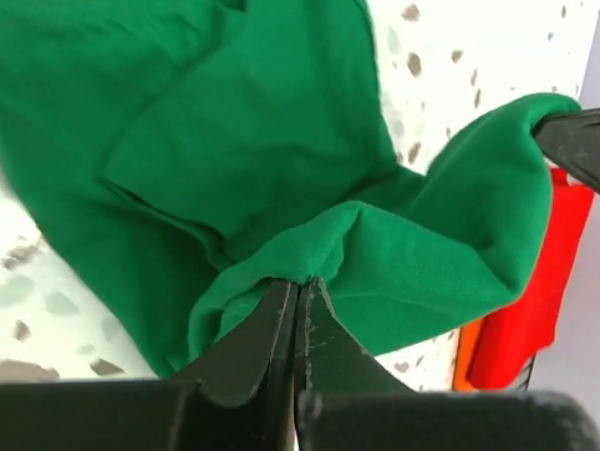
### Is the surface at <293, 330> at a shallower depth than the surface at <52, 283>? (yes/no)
Yes

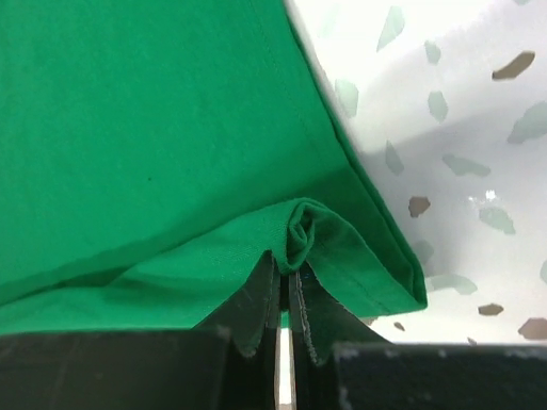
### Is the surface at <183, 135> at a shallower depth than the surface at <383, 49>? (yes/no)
No

